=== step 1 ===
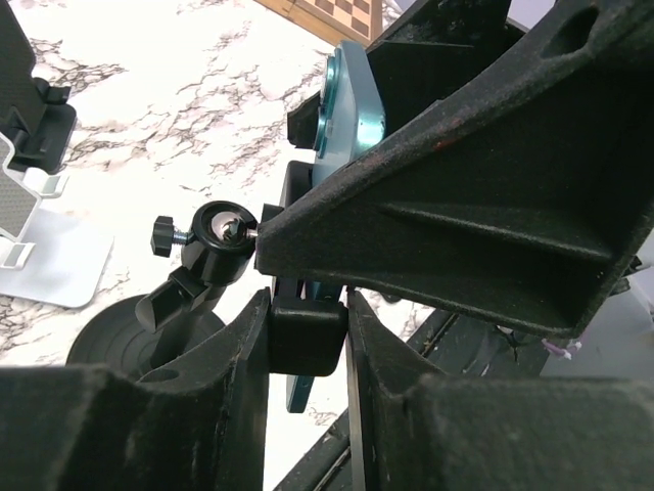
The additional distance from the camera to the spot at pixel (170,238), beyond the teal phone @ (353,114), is six centimetres.
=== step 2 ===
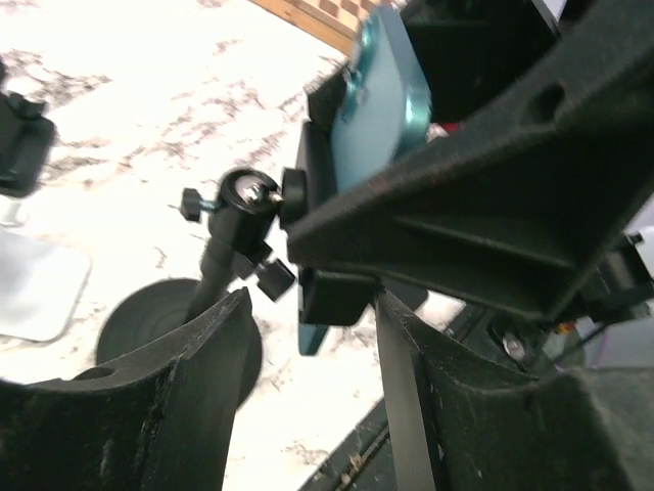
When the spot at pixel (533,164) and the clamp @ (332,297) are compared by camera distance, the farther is the clamp @ (332,297).
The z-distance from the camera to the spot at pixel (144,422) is six centimetres.
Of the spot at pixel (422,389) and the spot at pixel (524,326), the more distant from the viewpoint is the spot at pixel (524,326).
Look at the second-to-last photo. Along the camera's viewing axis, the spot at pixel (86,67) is thirty-six centimetres out.
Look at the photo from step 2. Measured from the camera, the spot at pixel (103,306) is twenty-eight centimetres away.
